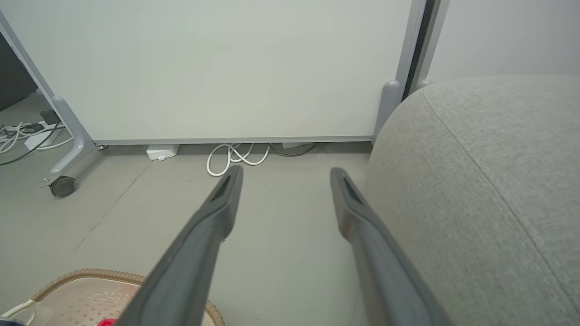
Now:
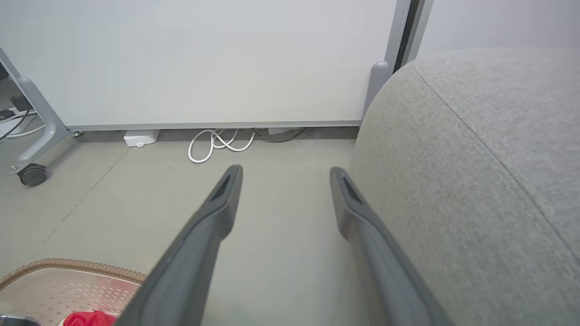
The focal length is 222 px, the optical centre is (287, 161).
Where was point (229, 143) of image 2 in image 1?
[245, 157]
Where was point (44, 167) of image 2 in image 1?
[73, 179]
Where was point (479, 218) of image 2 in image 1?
[481, 245]
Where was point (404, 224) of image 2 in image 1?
[416, 246]
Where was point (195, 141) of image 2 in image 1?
[212, 155]
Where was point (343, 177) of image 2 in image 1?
on the gripper
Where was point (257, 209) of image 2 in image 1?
[272, 222]
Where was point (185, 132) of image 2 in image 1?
[204, 147]
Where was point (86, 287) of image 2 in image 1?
[119, 295]
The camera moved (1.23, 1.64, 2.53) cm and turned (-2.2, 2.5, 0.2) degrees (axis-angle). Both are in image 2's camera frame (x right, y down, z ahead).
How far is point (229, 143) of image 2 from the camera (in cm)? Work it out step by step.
Match in image 1: (245, 157)
Lens distortion: small
Corrected for the turn = (245, 157) rotated by (2.2, -2.5, -0.2) degrees = (235, 149)
Shift in x = 235 − 229 = 6 px, too small to triangulate
Estimated depth ≈ 70.4 cm
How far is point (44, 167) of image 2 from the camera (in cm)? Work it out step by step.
Match in image 1: (73, 179)
Lens distortion: too large to triangulate
Estimated depth ≈ 61.9 cm
